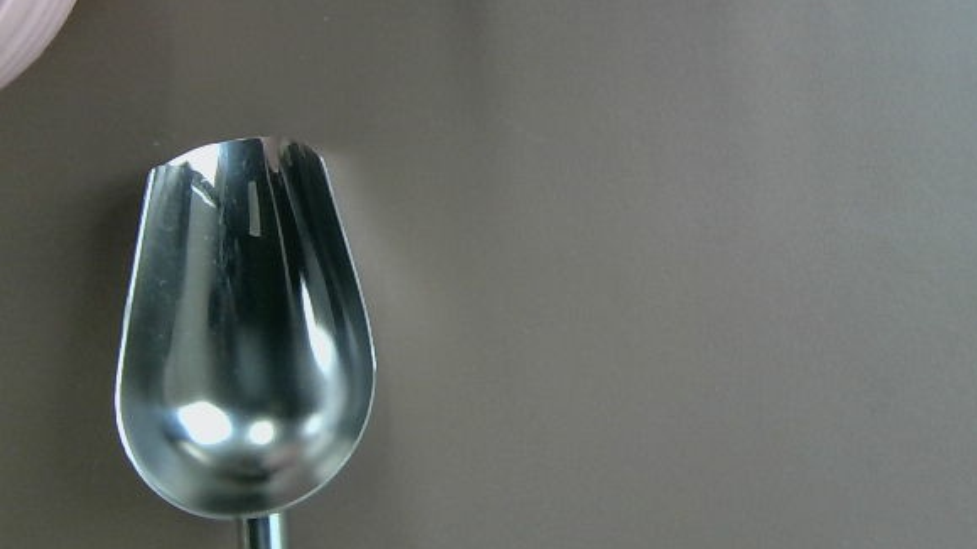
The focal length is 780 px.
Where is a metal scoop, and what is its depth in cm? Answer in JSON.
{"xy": [245, 372], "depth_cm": 30.6}
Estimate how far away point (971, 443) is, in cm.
34.8
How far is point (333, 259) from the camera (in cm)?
30.7
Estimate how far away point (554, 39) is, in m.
0.339
